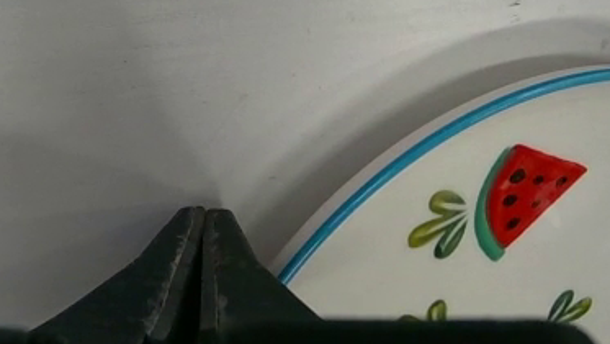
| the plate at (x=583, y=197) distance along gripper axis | 2.3 centimeters |
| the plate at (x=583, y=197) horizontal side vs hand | Right |
